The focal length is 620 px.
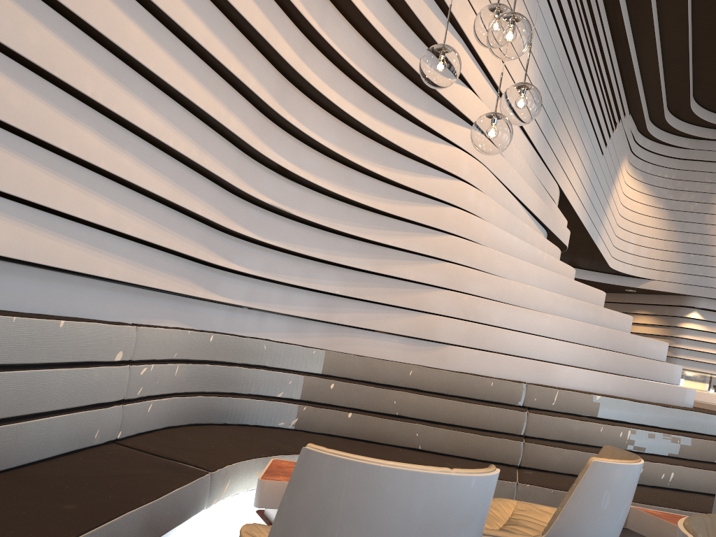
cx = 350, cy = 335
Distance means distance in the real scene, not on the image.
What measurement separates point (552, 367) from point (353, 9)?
2771 millimetres

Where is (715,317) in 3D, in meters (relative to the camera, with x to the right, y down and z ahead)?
(6.46, -0.32, 10.92)

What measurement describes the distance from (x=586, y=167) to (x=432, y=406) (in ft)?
15.4

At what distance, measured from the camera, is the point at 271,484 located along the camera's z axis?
2.60 meters

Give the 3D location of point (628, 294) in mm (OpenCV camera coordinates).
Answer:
(5343, -791, 11843)

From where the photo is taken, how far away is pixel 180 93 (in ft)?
7.54

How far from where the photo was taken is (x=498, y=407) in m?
4.08

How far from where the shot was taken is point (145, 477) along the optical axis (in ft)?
7.56

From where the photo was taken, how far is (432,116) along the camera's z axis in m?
3.72

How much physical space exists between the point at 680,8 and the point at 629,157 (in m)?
3.11

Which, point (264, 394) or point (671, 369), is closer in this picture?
point (264, 394)

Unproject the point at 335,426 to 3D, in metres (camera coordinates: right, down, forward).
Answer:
(-0.09, 0.57, 3.87)

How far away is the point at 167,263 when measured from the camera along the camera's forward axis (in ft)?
9.25

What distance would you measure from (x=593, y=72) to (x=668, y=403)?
3.91 metres

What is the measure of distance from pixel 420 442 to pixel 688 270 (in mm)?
8879

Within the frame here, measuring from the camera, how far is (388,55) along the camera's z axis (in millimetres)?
3283

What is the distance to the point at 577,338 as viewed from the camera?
4.78m

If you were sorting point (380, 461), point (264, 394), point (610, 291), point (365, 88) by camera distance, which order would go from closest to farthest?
point (380, 461) → point (365, 88) → point (264, 394) → point (610, 291)

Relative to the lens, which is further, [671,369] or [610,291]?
[610,291]

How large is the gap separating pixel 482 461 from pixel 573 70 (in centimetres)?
425

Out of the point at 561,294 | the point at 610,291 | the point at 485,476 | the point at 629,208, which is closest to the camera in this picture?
the point at 485,476

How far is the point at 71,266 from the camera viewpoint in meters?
2.17

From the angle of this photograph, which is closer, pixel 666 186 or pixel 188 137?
pixel 188 137
